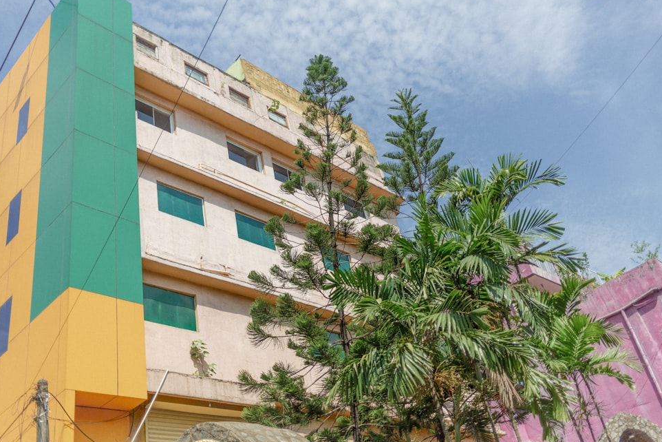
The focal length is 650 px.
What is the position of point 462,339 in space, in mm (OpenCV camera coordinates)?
(1563, 1400, 7733)

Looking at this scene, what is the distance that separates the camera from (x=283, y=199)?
1491cm

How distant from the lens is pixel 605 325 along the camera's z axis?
10.4 meters

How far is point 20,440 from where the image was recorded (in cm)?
912

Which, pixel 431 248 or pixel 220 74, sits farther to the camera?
pixel 220 74

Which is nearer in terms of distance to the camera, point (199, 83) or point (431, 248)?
point (431, 248)

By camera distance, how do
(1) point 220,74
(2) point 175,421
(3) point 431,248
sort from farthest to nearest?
(1) point 220,74 > (2) point 175,421 > (3) point 431,248

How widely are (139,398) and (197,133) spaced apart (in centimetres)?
649

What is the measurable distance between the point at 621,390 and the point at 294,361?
27.8 ft

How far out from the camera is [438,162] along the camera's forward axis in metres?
14.3

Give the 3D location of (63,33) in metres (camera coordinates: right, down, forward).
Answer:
(-5.19, -3.64, 12.72)

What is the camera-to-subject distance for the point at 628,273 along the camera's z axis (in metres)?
16.3

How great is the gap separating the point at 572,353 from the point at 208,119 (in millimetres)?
9202

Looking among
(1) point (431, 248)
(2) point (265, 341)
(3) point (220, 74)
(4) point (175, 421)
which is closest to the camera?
(1) point (431, 248)

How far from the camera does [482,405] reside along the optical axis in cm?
1019

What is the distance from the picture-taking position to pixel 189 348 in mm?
11054

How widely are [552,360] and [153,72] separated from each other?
9.42 m

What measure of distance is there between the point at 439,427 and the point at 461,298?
2.94 metres

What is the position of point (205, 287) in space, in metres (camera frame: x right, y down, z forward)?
(-2.34, 1.24, 12.20)

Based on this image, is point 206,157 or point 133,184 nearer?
point 133,184

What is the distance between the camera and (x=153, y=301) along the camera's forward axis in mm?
11114

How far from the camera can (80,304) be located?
935 cm

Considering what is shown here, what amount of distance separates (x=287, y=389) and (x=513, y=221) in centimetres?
434
